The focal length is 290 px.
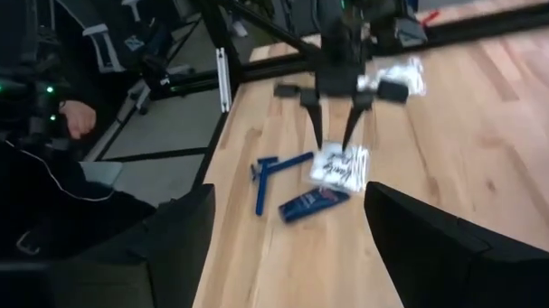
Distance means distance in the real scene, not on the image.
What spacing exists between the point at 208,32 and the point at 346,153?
0.43 meters

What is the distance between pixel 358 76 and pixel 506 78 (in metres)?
0.31

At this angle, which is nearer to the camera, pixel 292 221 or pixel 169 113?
pixel 292 221

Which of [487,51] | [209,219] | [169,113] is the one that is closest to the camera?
[209,219]

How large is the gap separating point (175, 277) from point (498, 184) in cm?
44.6

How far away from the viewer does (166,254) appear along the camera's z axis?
0.217 ft

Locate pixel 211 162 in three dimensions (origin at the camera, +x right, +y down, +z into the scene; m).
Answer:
(-0.125, 0.016, 0.581)

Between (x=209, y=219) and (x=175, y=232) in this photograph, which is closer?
(x=175, y=232)

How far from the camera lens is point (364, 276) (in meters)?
0.36

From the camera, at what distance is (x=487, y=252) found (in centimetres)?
6.0

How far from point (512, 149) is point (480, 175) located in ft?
0.22

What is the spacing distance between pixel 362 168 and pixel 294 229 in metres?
0.14

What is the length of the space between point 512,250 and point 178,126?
238.9cm

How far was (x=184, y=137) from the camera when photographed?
2147mm

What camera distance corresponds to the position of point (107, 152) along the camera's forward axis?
234.1 centimetres

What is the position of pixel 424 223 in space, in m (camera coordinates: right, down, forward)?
(0.038, 0.017, 0.074)

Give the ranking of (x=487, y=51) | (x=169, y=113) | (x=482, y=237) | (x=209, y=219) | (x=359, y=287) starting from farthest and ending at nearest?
(x=169, y=113), (x=487, y=51), (x=359, y=287), (x=209, y=219), (x=482, y=237)

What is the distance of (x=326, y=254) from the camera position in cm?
38.9

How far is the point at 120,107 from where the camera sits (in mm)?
2723

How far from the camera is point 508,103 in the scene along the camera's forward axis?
47.3 centimetres

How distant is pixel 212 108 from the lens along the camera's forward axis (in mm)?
2328

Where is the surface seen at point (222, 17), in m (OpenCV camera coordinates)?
(-0.117, -0.304, 0.646)

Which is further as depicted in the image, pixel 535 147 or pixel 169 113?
pixel 169 113
